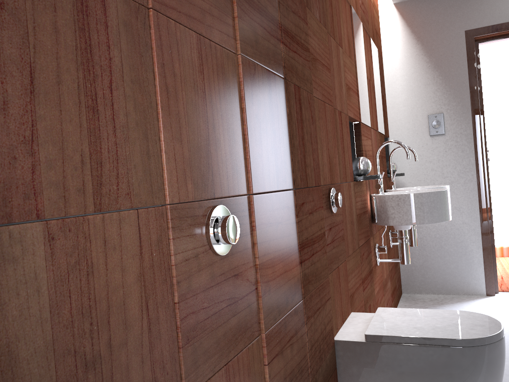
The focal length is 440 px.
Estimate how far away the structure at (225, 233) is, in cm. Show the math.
Opposite edges: (222, 204), (222, 255)
Actual size ≈ 9.8 cm
Size in pixels = 255 − 204 = 51 px
Depth = focal length × actual size / size in pixels = 440 × 9.8 / 51 = 84.5 cm
